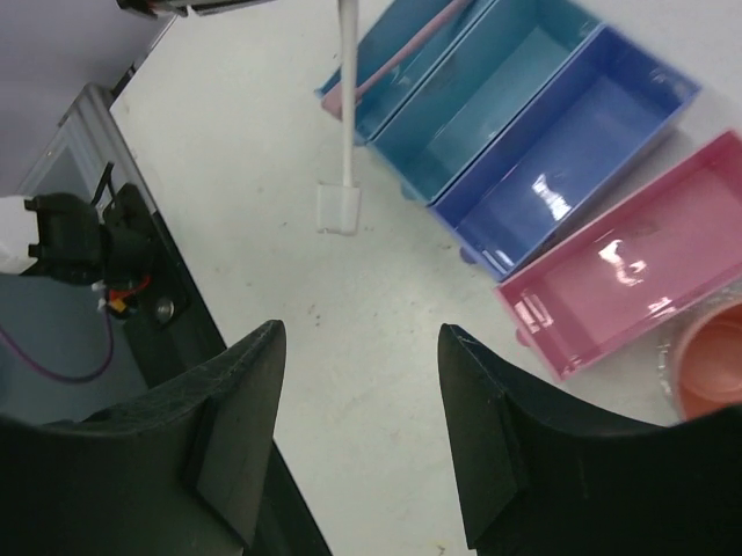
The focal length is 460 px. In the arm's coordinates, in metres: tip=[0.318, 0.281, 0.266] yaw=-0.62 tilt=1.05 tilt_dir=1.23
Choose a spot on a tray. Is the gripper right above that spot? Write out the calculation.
Tray: at (663, 249)
Where the gripper would land: (498, 330)
Offset right in the image ≈ 0.122 m
Offset up in the image ≈ 0.059 m
Image right, in the arm's axes = (cos(yaw), sin(yaw)) = (cos(-0.62), sin(-0.62)) = (0.814, -0.581)
Image up, in the arm's axes = (-sin(yaw), cos(yaw)) = (0.581, 0.814)
Move = offset right × image right + offset up × image up = 0.122 × (0.814, -0.581) + 0.059 × (0.581, 0.814) = (0.134, -0.023) m
New position = tip + move = (0.318, 0.281) + (0.134, -0.023) = (0.452, 0.258) m
Distance to move = √(0.134² + (-0.023)²) = 0.136 m
Lined up (within 0.02 m)? 0.136 ≥ 0.02, so no
